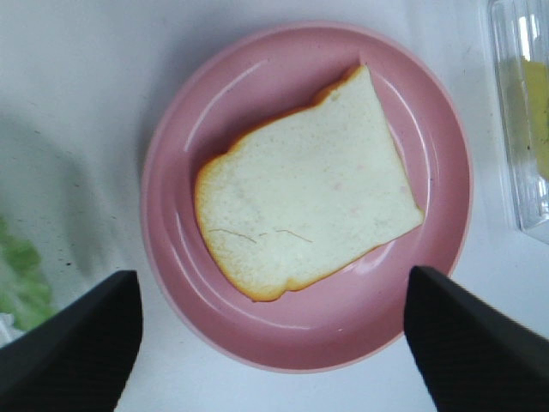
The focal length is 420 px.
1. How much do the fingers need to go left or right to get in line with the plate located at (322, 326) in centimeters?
With respect to the gripper tips, the lateral displacement of the plate is 3.6cm right.
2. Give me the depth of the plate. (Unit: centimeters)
From where the picture was taken, the plate is about 29.1cm away.
